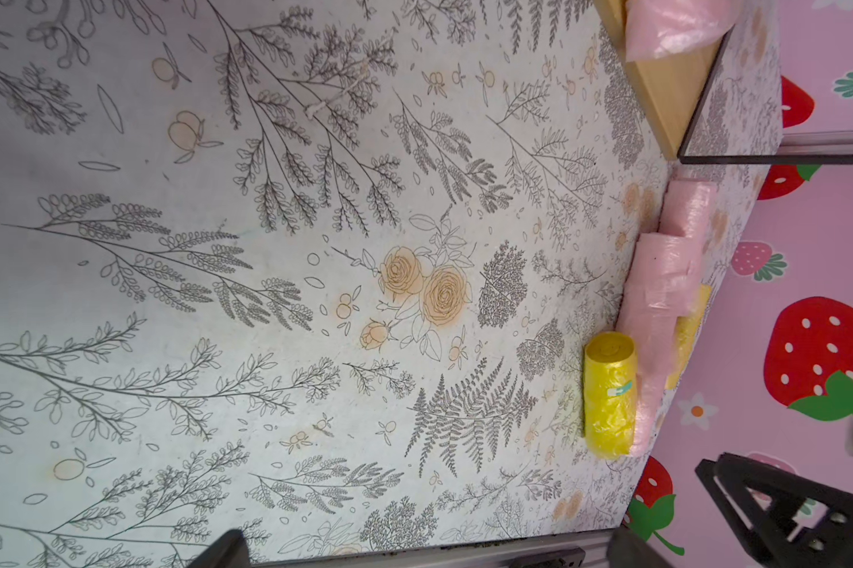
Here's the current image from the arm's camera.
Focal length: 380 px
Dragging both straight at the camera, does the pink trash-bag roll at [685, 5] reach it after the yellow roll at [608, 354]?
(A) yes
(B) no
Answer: B
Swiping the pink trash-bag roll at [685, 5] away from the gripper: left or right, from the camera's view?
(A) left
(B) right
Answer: B
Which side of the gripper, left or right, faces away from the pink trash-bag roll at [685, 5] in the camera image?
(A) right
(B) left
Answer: B
